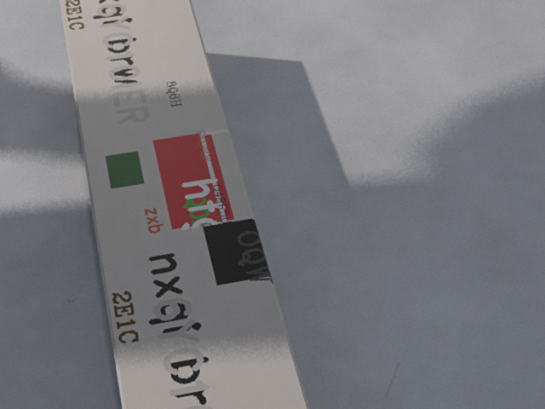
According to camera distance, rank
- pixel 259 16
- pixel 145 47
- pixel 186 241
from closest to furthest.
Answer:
1. pixel 186 241
2. pixel 145 47
3. pixel 259 16

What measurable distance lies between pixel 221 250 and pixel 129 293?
0.03m

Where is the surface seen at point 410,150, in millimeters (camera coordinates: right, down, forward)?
(50, -19, 366)

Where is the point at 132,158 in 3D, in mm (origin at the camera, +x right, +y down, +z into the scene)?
(-43, -14, 310)

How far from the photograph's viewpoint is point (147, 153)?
0.31 m

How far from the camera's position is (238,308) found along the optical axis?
0.27m

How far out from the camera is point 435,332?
0.31 meters

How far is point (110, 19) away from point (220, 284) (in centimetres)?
12.2

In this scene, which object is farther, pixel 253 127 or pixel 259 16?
pixel 259 16

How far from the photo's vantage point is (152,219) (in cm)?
29.4

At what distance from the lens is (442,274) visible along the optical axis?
0.33 m

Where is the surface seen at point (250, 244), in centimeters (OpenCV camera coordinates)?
(-0.6, 1.1, 28.8)

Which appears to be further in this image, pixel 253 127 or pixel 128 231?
pixel 253 127

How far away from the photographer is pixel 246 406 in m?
0.25

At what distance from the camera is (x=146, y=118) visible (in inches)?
12.67

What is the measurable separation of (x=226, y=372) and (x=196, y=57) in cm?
12.3

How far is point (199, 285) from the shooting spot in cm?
27.9

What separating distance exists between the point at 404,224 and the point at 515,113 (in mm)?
71

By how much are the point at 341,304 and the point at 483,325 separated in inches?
1.74

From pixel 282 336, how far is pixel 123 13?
0.477 ft

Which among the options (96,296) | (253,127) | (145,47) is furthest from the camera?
(253,127)

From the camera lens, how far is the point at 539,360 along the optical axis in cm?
30.8

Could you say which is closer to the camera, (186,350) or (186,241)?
(186,350)
